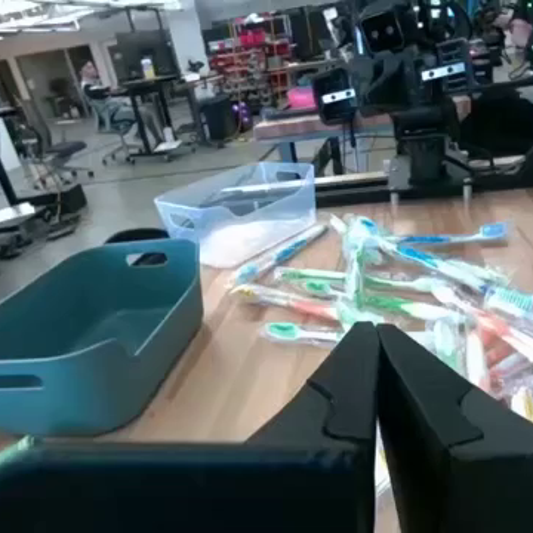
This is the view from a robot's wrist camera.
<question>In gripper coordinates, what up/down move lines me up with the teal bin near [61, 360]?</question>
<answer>down: 4.1 inches</answer>
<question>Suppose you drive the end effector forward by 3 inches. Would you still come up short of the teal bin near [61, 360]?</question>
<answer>yes</answer>
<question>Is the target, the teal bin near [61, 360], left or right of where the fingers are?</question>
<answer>left</answer>
